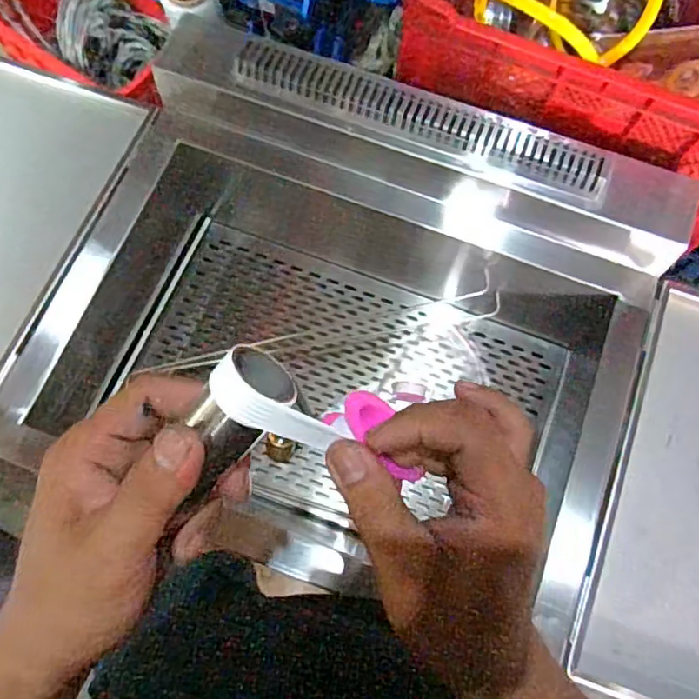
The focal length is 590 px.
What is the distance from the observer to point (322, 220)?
933 millimetres

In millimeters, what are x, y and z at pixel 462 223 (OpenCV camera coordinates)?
(171, -190, 872)

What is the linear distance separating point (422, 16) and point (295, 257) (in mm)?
393

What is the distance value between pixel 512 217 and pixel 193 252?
0.49m

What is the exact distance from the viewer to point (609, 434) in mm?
658

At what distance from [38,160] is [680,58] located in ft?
3.04

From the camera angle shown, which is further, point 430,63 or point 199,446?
point 430,63

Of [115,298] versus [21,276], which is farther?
[21,276]

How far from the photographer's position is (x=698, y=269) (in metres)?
1.49

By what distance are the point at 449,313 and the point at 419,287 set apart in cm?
6.2

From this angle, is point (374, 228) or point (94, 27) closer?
point (374, 228)

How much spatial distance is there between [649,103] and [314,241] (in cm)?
50.2

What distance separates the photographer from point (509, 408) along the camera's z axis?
29.0 centimetres

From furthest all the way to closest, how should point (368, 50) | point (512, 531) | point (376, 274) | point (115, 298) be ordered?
point (368, 50)
point (376, 274)
point (115, 298)
point (512, 531)

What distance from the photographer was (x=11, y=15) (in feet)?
5.15

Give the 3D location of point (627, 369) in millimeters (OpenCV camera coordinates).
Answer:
(330, 23, 681)

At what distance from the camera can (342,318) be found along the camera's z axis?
897 mm

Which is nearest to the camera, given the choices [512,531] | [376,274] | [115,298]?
[512,531]

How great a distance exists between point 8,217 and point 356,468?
0.89 m

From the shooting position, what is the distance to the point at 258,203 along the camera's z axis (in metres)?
0.94

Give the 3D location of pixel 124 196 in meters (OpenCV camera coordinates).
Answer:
(-0.285, -0.195, 0.762)

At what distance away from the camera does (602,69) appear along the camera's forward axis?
64.5 centimetres

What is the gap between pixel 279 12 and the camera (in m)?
1.41
